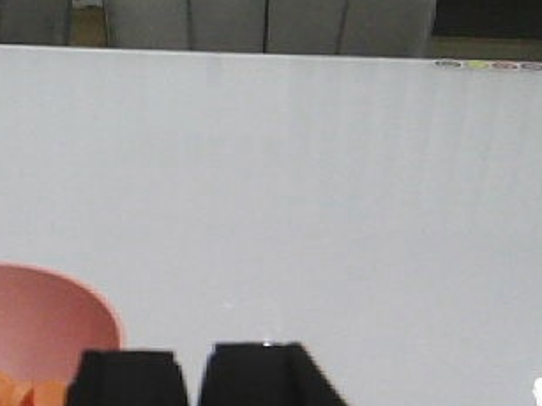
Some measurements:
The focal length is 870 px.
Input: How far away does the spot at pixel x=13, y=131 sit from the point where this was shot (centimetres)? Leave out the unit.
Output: 68.1
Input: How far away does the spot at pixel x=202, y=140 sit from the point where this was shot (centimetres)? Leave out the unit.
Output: 68.6
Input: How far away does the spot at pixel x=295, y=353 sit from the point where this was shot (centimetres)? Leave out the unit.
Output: 11.1
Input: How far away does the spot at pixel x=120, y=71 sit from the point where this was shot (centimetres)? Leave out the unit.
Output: 83.2
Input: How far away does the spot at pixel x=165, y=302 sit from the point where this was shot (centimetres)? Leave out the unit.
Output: 47.4
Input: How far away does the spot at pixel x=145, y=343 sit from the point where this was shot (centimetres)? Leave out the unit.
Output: 43.8
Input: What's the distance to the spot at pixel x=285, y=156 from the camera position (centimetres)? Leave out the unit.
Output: 66.6
